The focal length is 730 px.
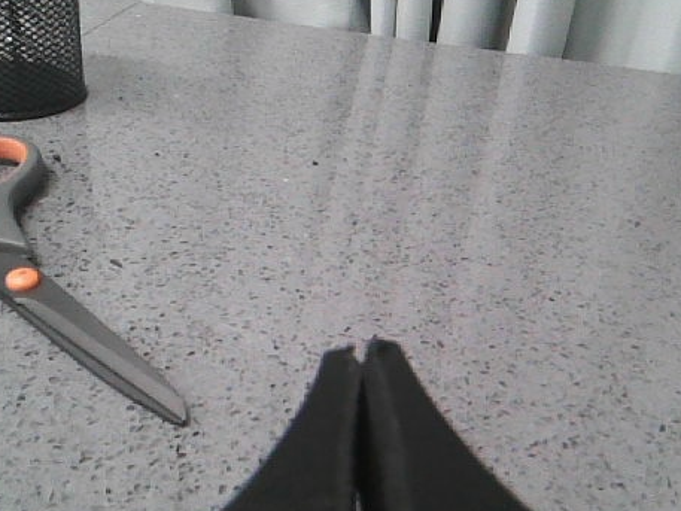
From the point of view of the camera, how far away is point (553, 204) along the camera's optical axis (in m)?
0.345

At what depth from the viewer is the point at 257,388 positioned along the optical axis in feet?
0.730

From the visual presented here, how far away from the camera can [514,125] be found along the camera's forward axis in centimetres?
43.2

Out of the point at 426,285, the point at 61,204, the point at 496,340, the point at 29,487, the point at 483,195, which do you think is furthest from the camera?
the point at 483,195

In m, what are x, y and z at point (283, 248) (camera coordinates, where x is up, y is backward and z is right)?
(0.003, -0.290, -0.022)

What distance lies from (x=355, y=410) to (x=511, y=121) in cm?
37.6

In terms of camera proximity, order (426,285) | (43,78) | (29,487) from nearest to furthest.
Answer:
1. (29,487)
2. (426,285)
3. (43,78)

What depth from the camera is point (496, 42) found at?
0.617 m

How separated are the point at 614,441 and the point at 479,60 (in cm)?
38.6

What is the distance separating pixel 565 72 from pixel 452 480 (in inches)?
20.16

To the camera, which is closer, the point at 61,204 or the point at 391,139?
the point at 61,204

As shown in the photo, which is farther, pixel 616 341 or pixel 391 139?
pixel 391 139

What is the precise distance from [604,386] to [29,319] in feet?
0.603

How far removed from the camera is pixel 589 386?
236mm

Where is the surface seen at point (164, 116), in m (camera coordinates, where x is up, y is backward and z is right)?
(0.074, -0.389, -0.094)

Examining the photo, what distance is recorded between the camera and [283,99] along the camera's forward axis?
43.1cm

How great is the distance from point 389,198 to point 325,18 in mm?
339

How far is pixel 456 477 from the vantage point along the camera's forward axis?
7.7 cm

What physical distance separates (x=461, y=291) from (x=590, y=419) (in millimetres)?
70

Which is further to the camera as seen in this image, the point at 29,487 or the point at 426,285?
the point at 426,285

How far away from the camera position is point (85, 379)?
220mm

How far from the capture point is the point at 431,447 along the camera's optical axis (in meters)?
0.083

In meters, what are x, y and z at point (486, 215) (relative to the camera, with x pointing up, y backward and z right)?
(0.018, -0.329, 0.067)
